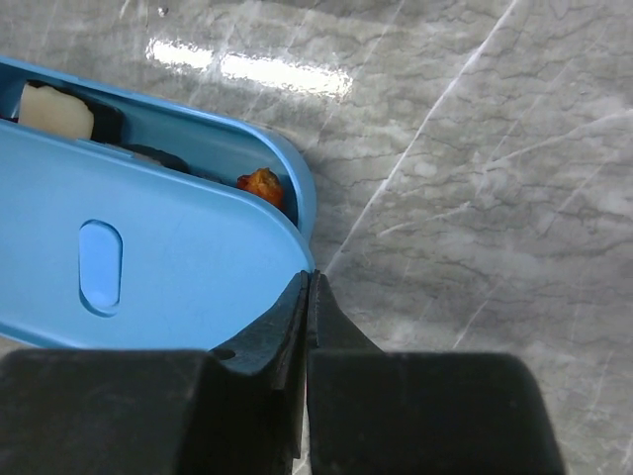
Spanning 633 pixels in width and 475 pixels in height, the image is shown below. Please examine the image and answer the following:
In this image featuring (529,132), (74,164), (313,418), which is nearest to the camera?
(313,418)

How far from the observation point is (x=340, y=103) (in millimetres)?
186

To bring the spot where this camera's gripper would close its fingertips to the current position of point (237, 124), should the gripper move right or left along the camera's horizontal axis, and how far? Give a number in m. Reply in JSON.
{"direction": "left", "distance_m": 0.031}

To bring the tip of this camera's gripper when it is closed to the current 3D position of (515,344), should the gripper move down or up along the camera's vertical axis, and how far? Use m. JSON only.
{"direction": "down", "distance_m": 0.037}

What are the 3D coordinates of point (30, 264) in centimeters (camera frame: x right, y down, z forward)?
(-12.9, 1.3, 16.9)

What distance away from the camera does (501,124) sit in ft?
0.578

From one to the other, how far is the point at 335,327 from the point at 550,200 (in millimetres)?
140

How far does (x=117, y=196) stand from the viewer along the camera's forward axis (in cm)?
15.2

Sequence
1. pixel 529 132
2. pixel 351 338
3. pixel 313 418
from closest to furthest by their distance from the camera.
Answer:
1. pixel 313 418
2. pixel 351 338
3. pixel 529 132

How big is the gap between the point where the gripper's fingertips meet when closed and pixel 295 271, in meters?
0.008

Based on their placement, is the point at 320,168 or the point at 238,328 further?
the point at 320,168

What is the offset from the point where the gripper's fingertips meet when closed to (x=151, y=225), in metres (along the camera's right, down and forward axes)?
(-0.063, -0.023, 0.005)

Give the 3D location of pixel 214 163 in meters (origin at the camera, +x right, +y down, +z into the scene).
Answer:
(-0.056, -0.037, 0.198)

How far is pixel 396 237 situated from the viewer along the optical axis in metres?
0.195

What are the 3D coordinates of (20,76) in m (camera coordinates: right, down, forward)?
(-0.142, -0.074, 0.180)

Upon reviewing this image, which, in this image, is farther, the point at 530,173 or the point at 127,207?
the point at 530,173

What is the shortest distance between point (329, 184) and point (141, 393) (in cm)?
16.9

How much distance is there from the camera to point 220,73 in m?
0.193

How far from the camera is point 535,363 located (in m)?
0.197

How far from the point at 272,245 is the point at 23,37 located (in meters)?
0.188

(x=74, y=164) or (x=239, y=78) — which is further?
(x=239, y=78)

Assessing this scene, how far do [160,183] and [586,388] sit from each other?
0.732 ft

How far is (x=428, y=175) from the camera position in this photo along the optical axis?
186 millimetres

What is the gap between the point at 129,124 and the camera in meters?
0.198

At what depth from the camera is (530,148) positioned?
17.6 cm

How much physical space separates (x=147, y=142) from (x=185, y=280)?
8.5 centimetres

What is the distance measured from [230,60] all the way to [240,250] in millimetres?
101
